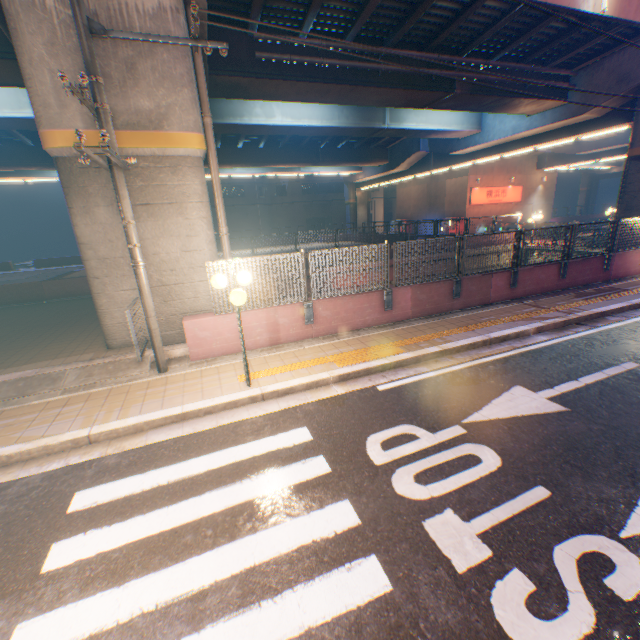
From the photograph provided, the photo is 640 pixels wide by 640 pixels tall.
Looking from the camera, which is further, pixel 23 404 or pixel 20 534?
pixel 23 404

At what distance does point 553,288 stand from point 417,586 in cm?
1160

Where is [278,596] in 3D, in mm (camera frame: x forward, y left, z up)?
(2857, 371, -2469)

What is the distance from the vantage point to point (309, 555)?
319 cm

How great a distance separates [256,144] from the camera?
2675cm

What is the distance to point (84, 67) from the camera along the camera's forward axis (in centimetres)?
654

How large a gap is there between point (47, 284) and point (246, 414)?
15.0 metres

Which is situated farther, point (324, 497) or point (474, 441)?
point (474, 441)

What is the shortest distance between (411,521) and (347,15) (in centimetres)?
1443

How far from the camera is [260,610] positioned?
2.76 meters

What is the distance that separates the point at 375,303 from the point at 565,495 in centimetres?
581

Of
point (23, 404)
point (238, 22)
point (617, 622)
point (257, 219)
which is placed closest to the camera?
point (617, 622)

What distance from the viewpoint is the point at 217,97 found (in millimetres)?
12625

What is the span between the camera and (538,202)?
114 ft

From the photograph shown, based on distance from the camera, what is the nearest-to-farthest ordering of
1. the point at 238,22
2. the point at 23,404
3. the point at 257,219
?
1. the point at 23,404
2. the point at 238,22
3. the point at 257,219

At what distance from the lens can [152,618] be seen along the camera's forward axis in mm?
2760

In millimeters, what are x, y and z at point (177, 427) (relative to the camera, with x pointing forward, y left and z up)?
(5371, 2392, -1804)

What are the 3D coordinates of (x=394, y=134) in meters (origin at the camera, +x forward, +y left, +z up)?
(20.42, -4.75, 11.84)

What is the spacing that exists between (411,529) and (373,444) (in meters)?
1.37

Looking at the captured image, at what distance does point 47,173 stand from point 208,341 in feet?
100

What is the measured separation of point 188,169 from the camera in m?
7.70

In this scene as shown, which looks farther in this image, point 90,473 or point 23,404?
point 23,404

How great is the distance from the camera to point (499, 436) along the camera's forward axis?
4656 millimetres
